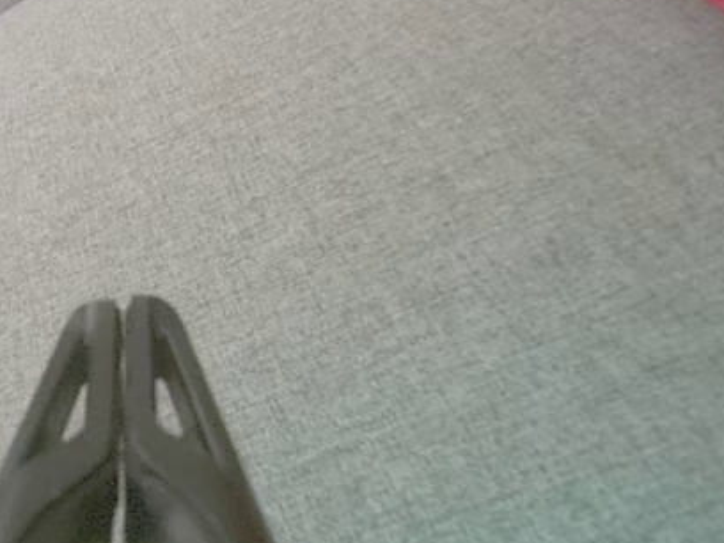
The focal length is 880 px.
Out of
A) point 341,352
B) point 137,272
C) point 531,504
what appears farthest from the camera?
point 137,272

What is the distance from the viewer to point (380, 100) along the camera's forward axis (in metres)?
0.220

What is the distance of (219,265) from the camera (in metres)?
0.197

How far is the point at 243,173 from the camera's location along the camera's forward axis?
215 mm

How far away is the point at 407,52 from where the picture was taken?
230 millimetres

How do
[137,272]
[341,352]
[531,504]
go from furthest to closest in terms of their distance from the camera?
[137,272] → [341,352] → [531,504]

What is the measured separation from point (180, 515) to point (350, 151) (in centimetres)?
14.7

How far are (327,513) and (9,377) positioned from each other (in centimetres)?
8.4

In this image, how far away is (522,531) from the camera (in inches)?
5.77

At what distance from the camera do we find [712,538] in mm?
141

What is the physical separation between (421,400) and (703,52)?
0.096 metres

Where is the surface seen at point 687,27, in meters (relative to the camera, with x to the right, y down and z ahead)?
(0.066, -0.051, 0.207)

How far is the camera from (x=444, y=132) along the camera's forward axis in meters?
0.206

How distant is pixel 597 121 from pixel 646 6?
3.8 cm

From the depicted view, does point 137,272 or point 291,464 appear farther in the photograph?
point 137,272

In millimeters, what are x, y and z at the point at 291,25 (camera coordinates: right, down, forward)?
(-20, -71, 255)

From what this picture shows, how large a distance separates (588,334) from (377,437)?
0.130 ft

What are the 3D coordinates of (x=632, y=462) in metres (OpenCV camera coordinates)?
(0.040, 0.029, 0.150)

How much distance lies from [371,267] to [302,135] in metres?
0.049

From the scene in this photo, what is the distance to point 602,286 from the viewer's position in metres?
0.171

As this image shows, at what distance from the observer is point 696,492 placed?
14.5cm

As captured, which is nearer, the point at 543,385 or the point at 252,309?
the point at 543,385
